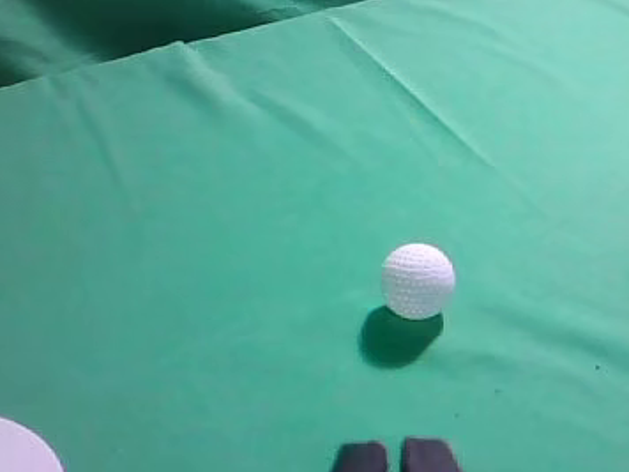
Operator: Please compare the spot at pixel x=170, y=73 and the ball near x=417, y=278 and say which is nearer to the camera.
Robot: the ball near x=417, y=278
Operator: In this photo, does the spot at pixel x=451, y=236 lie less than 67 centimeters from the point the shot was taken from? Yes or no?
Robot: yes
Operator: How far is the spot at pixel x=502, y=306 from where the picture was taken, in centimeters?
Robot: 46 centimeters
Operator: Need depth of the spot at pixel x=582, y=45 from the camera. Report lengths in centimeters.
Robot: 70 centimeters
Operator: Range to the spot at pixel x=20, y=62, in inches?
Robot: 29 inches
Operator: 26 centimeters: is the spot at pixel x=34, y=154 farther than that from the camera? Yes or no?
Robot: yes
